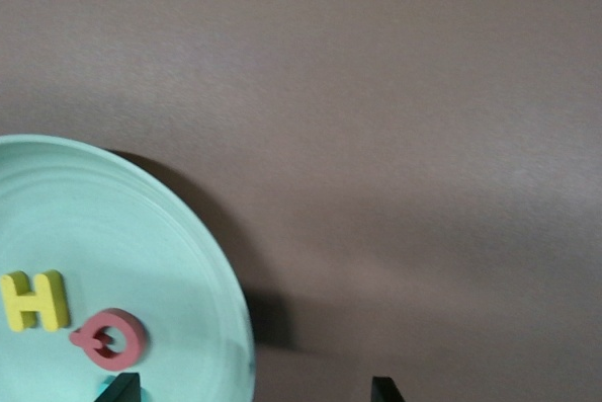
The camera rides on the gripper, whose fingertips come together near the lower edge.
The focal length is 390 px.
Right now, the mint green plate at (86, 223) is 4.8 inches from the gripper tips.
